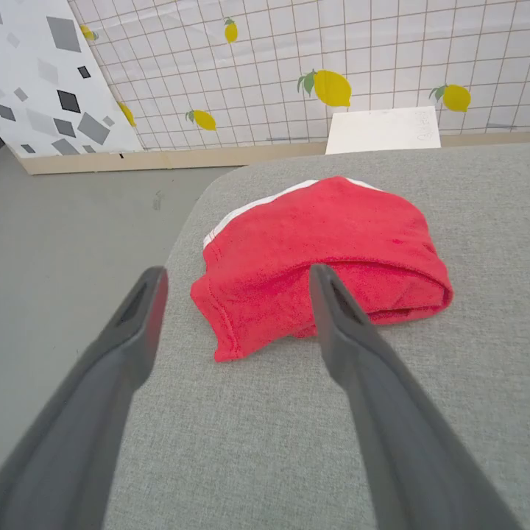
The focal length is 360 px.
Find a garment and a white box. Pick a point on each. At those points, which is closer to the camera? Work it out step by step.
Garment: pixel (322, 249), depth ≈ 23.4 cm
White box: pixel (383, 129), depth ≈ 76.4 cm
Depths: 23.4 < 76.4
Answer: garment
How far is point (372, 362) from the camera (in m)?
0.072
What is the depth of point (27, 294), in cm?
96.3
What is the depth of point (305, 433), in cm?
21.9
